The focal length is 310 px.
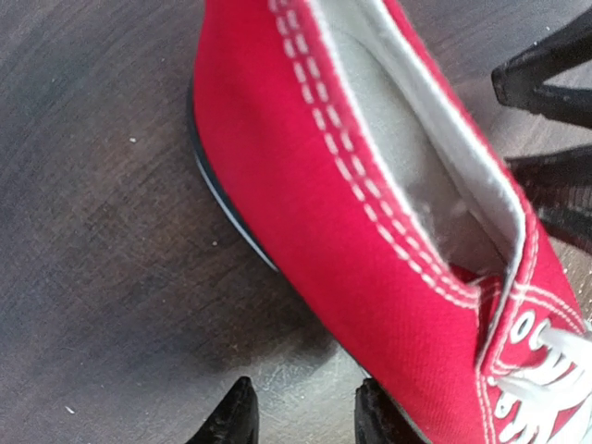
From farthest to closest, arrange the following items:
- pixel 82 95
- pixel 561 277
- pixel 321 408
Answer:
pixel 321 408
pixel 82 95
pixel 561 277

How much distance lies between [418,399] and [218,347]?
0.227 feet

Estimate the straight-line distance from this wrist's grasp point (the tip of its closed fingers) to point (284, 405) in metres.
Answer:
0.026

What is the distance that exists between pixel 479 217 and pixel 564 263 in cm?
12.9

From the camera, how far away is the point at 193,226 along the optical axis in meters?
0.096

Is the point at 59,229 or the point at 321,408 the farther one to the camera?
the point at 321,408

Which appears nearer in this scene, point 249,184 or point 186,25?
point 249,184

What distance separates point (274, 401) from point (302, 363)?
21 mm

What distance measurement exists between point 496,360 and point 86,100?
5.73 inches

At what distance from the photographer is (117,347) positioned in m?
0.097

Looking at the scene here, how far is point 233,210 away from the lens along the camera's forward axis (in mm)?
97

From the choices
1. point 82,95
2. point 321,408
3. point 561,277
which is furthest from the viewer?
point 321,408

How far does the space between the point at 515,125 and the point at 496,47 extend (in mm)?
37

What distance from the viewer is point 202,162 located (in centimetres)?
9.3

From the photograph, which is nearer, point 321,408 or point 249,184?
point 249,184

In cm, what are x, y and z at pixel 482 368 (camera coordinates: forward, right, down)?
(6.2, 4.3, 3.3)

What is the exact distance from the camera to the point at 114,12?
0.258 feet

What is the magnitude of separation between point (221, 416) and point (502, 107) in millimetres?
152

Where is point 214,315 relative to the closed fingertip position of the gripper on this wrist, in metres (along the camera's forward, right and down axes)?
(0.008, -0.032, -0.024)

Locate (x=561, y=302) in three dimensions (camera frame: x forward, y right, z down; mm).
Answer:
(62, 69, 19)

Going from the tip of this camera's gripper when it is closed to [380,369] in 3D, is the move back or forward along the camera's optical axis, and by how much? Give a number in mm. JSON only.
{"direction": "back", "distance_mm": 27}

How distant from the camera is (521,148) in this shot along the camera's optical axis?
11.3 cm

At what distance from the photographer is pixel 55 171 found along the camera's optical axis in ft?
0.276

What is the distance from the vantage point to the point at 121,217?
9.1 centimetres

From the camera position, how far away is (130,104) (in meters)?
0.086

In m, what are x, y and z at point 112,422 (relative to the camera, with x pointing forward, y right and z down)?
(0.100, -0.083, 0.083)

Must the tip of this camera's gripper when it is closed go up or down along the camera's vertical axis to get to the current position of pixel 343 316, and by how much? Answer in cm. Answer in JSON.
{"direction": "up", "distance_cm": 3.5}
